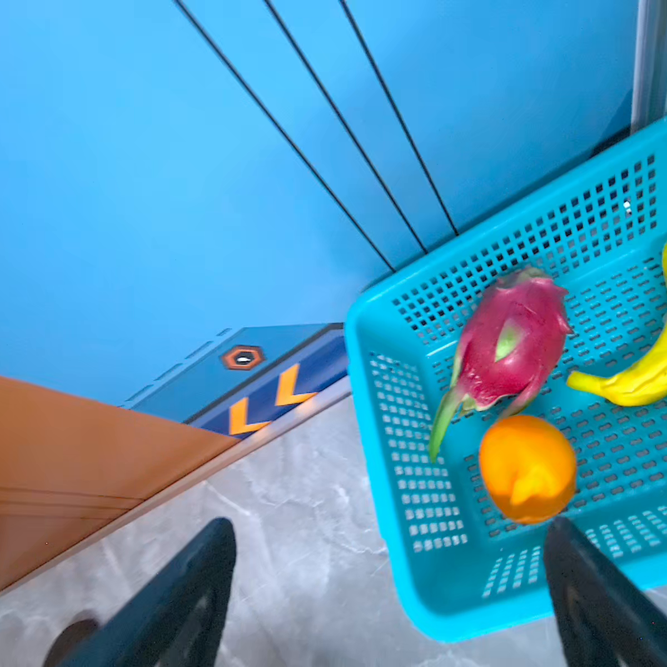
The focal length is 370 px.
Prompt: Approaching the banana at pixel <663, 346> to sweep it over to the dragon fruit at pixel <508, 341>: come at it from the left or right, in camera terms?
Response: right

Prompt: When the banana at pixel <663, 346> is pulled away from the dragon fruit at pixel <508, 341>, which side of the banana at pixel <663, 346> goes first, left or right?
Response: right

